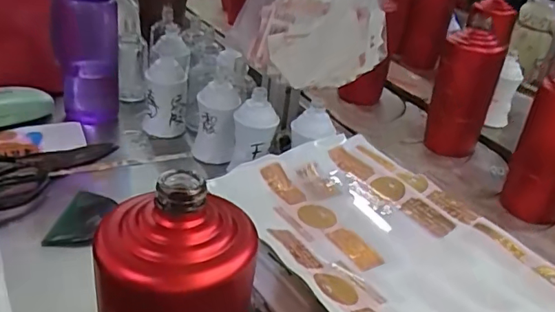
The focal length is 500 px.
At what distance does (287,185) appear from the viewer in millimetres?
543

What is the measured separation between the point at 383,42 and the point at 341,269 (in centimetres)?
31.0

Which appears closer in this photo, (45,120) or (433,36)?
(45,120)

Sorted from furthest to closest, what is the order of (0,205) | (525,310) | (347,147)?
(347,147)
(0,205)
(525,310)

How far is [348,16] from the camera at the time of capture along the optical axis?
55.4cm

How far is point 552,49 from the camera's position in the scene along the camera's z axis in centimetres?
97.7

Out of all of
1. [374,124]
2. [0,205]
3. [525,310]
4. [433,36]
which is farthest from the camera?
[433,36]

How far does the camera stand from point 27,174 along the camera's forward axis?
22.82 inches

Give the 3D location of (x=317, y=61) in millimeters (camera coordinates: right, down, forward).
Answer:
(48, -110, 580)

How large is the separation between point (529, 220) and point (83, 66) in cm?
62.4

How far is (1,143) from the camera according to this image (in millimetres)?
629

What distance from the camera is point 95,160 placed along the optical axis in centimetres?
63.3

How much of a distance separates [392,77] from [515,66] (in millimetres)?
217

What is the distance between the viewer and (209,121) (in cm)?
64.4

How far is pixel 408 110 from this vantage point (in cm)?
83.2

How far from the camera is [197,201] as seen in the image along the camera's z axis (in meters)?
0.258

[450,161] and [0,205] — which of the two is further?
[450,161]

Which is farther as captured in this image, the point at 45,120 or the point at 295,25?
the point at 45,120

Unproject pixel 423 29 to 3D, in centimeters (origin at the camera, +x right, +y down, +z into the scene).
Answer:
(31.4, -27.2, 104.7)

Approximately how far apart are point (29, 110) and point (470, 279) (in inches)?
22.53

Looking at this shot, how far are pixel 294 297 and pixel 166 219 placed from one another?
0.641 ft

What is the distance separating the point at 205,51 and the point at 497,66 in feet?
1.436

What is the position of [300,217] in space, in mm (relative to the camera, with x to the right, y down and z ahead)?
(25, 63, 505)
